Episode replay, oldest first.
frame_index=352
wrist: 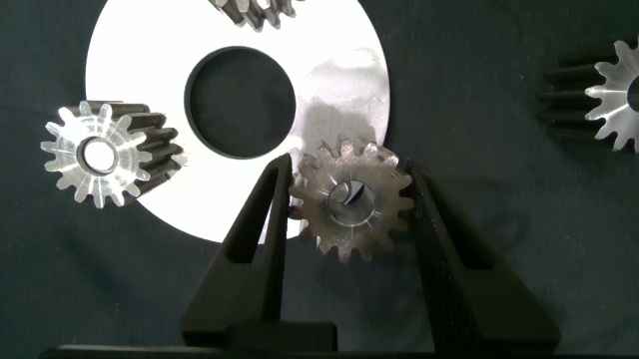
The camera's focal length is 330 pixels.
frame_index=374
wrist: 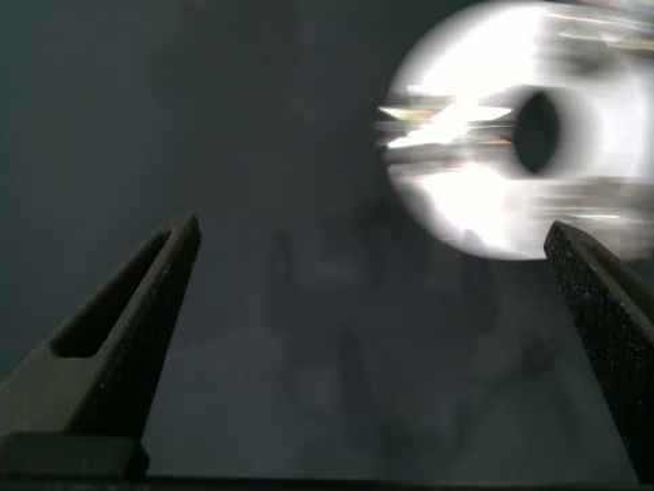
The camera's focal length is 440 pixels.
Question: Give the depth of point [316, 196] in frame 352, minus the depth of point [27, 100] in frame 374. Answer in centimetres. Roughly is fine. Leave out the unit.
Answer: -16

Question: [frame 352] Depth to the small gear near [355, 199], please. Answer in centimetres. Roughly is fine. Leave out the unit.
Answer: 12

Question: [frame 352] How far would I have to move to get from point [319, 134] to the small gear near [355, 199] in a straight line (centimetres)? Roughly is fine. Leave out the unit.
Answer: 4

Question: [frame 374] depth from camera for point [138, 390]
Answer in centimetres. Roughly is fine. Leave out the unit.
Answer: 9

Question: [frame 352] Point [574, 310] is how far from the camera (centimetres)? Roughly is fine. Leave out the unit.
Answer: 19

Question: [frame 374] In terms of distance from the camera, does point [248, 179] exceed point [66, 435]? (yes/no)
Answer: Yes

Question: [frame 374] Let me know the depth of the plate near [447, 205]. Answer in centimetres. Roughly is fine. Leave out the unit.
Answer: 25

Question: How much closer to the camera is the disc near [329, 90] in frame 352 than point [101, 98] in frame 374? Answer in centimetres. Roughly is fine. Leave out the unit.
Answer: 12

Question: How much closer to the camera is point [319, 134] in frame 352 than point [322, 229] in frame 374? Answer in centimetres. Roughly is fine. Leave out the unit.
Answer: 11

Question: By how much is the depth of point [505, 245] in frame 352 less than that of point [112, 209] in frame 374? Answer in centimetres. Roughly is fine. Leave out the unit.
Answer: 9

